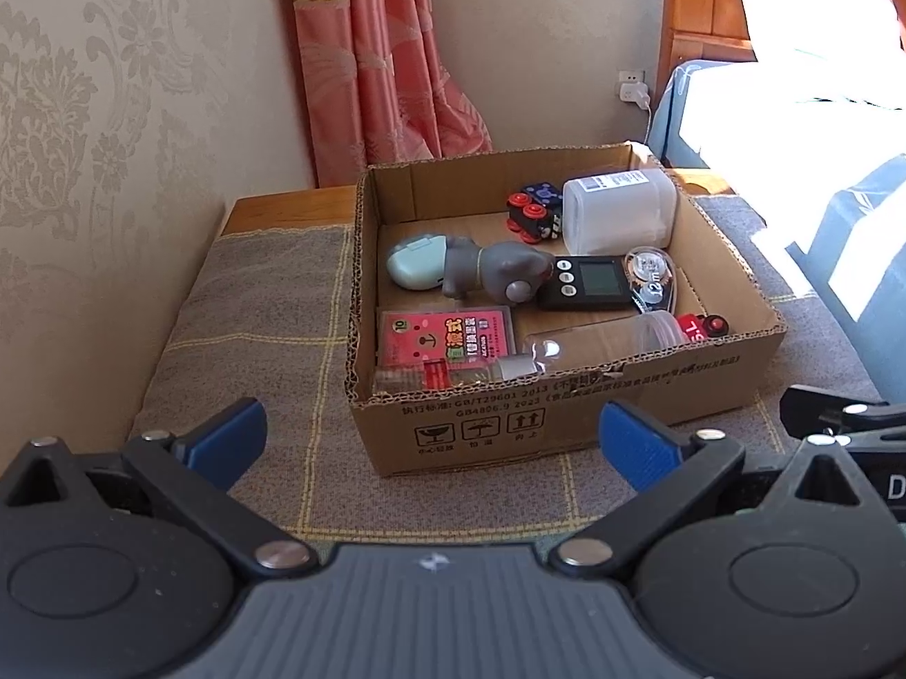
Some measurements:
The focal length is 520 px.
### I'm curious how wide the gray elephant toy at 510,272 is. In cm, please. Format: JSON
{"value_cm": 3.9}

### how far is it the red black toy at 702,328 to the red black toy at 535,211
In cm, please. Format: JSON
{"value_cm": 17.0}

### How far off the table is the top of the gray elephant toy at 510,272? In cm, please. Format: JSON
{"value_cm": 6.8}

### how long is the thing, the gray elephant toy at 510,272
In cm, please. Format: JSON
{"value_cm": 7.2}

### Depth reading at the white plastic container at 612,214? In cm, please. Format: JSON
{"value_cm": 37.5}

